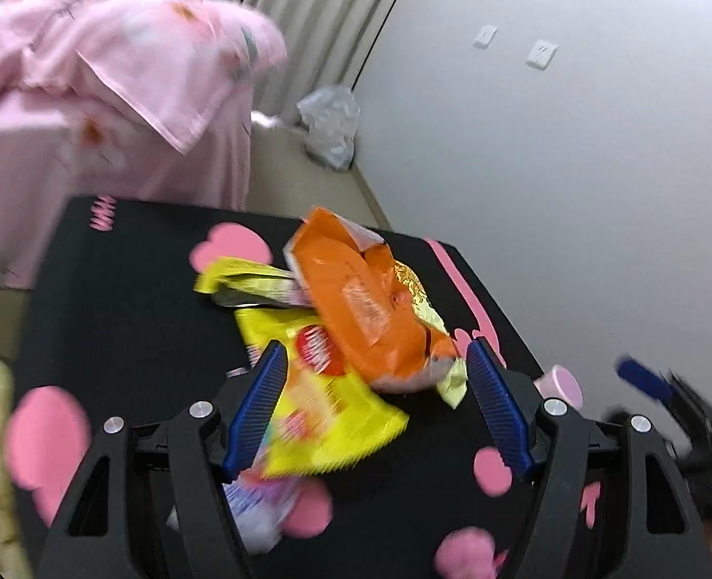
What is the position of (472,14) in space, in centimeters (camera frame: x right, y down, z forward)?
(44.9, -108.9, 86.3)

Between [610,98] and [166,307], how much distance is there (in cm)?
92.0

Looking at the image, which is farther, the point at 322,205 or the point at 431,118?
the point at 322,205

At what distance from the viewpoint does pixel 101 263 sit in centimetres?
19.0

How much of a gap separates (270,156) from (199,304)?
152.1cm

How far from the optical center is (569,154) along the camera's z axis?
624 millimetres

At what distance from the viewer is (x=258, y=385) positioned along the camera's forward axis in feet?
0.30

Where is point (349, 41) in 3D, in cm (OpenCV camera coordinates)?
(-6.3, -155.4, 158.7)

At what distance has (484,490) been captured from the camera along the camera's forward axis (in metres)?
0.21

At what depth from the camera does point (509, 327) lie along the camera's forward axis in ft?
1.34

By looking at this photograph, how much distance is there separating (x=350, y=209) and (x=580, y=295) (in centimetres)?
107.1

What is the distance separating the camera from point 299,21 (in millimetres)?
1400

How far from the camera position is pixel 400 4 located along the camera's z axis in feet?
4.44

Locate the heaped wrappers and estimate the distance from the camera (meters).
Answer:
(358, 294), 0.219 meters

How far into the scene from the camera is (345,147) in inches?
63.69

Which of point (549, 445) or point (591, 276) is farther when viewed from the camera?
point (591, 276)

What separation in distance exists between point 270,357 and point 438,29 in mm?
1574

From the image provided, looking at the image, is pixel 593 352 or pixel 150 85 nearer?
pixel 150 85
